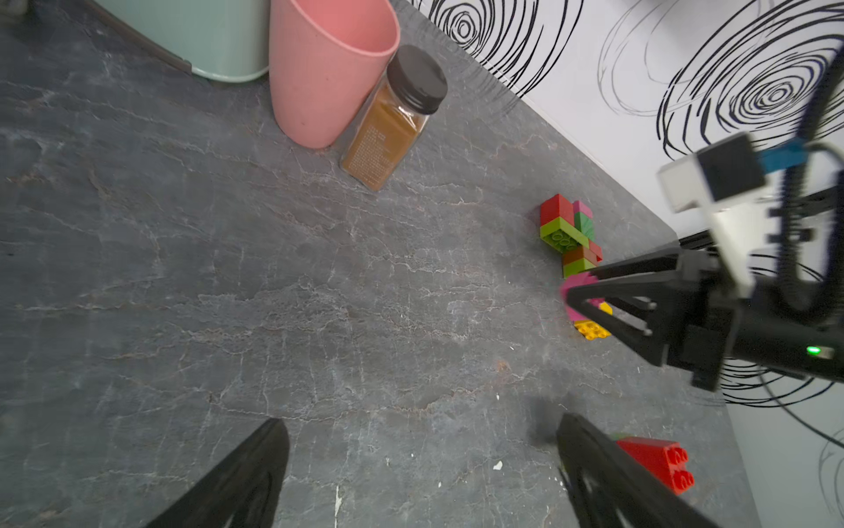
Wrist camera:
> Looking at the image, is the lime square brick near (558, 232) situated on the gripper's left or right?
It's right for the lime square brick near (558, 232).
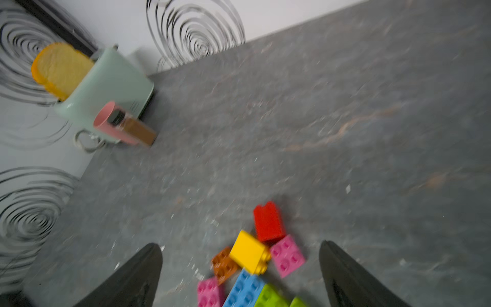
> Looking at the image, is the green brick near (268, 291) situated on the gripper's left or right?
It's right for the green brick near (268, 291).
